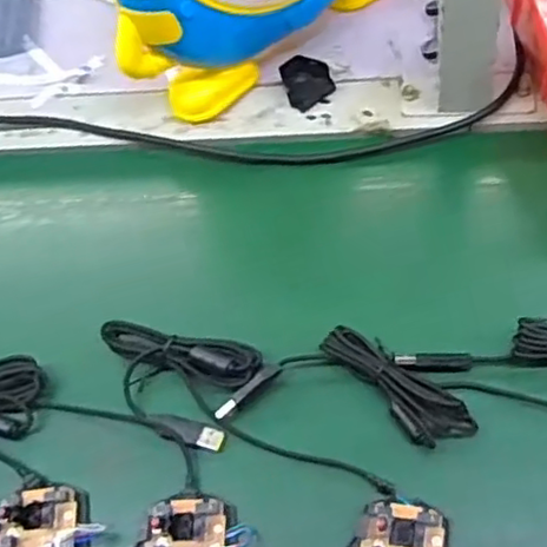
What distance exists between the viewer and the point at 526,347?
0.42 m

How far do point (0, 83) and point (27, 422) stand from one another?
296 millimetres

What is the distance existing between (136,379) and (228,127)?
0.20 metres

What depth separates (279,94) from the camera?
0.57 meters

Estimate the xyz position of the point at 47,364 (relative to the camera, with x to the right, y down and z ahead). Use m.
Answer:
(-0.144, 0.061, 0.497)

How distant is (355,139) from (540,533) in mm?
304

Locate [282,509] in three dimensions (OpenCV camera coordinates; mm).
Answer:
(6, 137, 417)

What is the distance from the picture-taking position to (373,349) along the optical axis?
44.4 centimetres

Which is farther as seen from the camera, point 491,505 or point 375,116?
point 375,116

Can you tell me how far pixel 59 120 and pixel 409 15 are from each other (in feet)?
0.93

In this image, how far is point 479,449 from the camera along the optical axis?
1.350 ft

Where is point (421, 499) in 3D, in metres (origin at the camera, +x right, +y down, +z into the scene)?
(0.085, 0.130, 0.404)

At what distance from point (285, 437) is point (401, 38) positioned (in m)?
0.33

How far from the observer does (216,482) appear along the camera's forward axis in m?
0.43

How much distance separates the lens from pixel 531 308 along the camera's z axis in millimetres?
556

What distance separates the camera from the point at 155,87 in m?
0.61

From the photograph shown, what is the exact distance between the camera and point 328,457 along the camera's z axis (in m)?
0.43

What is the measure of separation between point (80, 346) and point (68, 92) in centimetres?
21.7

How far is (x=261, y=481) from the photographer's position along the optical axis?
0.43 m
